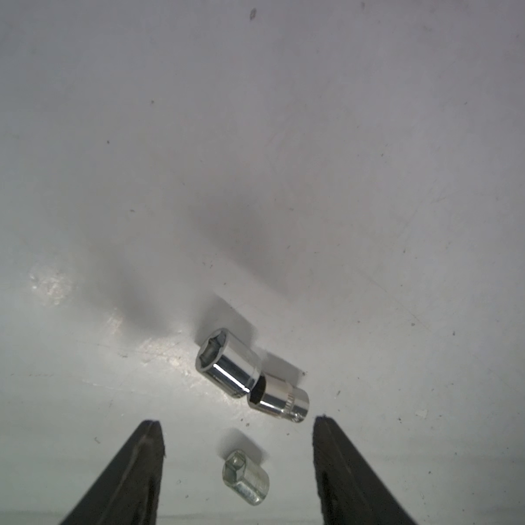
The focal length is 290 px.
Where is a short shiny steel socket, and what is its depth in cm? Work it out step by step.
Location: (228, 362)
Endpoints: (203, 343), (255, 383)
Span in the image = √((255 - 203)² + (383 - 343)²) = 66 px
True span ≈ 2.6 cm
Distance from the camera = focal length × true span / span in the image = 290 × 2.6 / 66 = 11.4 cm
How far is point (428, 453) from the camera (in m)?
0.181
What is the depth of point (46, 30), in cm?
8.8
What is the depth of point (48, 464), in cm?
13.1
